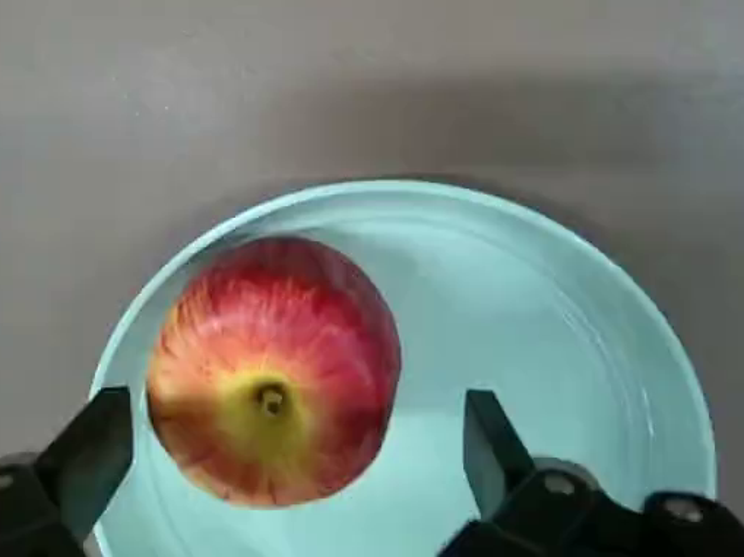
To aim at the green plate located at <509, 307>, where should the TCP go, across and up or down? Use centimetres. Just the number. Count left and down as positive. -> (-6.5, -1.7)
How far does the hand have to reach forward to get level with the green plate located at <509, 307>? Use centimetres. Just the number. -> 3.0
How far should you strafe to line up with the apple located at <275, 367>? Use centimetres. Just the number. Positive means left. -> 0.5
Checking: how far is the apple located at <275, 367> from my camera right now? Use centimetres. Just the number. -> 13.9
